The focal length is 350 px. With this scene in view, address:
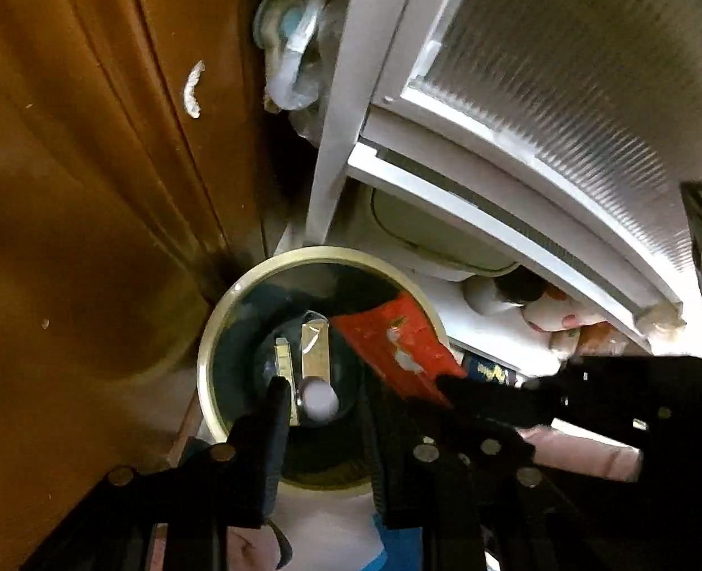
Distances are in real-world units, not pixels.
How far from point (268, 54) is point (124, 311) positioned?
13.5cm

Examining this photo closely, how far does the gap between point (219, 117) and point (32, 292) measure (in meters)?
0.11

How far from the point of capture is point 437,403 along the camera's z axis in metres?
0.14

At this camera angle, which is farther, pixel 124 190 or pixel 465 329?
pixel 465 329

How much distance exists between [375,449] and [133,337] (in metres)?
0.14

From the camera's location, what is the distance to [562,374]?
13.8 cm

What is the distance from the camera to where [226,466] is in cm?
6.7

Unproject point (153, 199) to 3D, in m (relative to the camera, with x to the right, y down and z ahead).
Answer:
(-0.079, -0.036, 0.122)

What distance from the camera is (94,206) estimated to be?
8.7 cm

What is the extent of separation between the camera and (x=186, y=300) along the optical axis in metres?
0.22

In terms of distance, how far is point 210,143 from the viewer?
14.4 centimetres

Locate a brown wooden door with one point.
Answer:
(29, 194)

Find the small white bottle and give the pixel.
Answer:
(317, 400)

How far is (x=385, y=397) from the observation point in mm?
106

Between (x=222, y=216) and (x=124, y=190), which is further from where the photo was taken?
(x=222, y=216)

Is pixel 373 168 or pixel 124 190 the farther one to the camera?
pixel 373 168

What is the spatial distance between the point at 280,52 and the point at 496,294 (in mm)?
352

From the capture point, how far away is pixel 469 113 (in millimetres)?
123

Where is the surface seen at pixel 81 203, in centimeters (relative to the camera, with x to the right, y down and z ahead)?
(-8.0, -2.6, 8.0)
